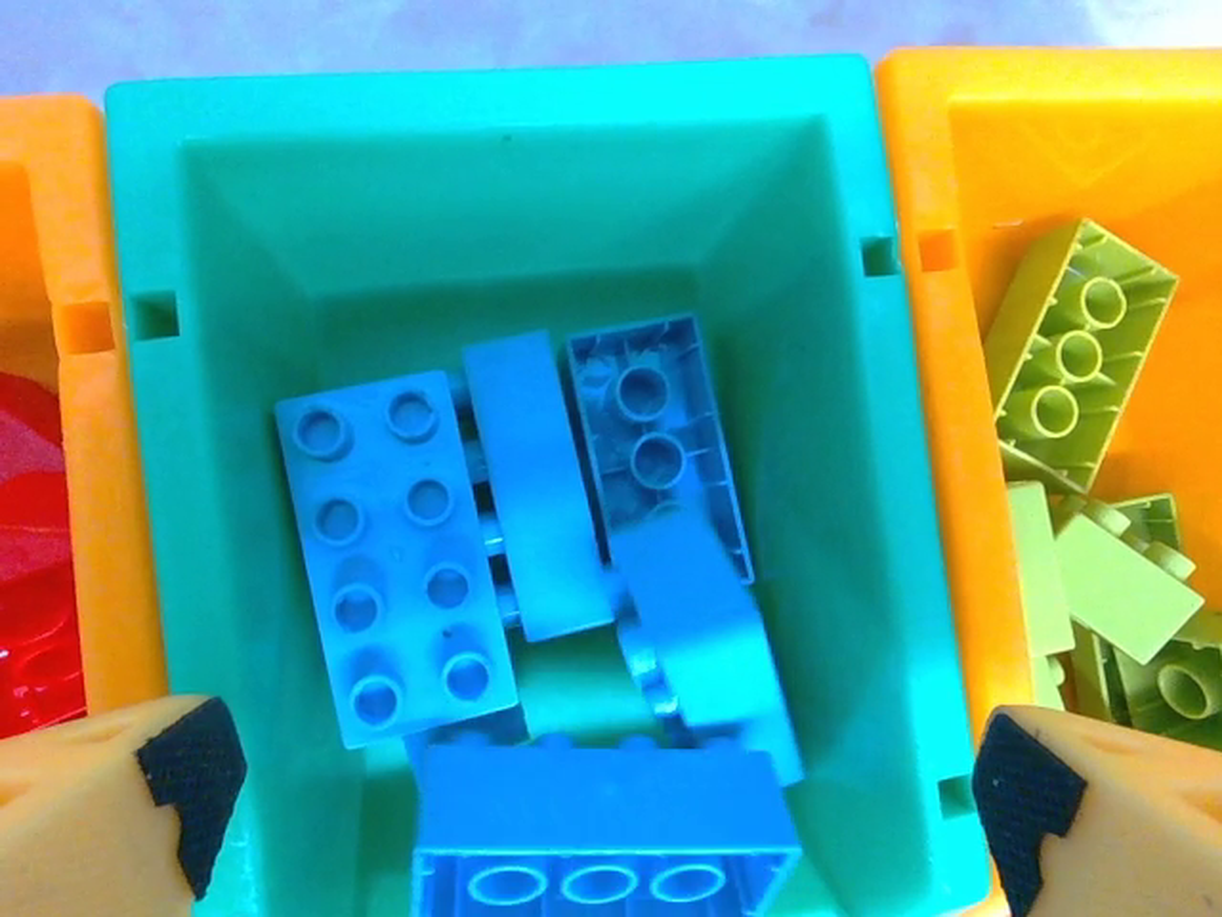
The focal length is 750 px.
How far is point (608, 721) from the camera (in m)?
0.19
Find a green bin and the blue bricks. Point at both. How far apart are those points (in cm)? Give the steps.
Green bin: at (497, 96), depth ≈ 11.6 cm
Blue bricks: at (392, 554), depth ≈ 13.4 cm
Gap across the image ≈ 7.6 cm
Depth gap = 13.4 - 11.6 = 1.8 cm
Distance = sqrt(gap across the image^2 + depth gap^2) = sqrt(7.6^2 + 1.8^2) = 7.8 cm
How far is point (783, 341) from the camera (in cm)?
15.0
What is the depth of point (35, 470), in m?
0.14
